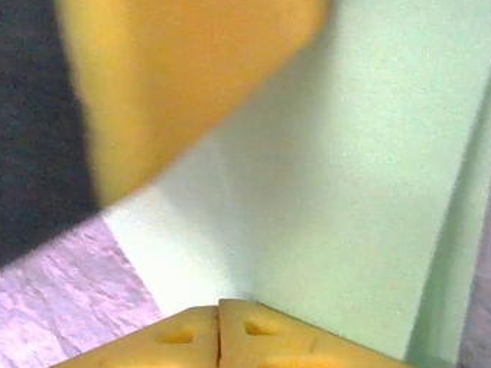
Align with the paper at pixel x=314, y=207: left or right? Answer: right
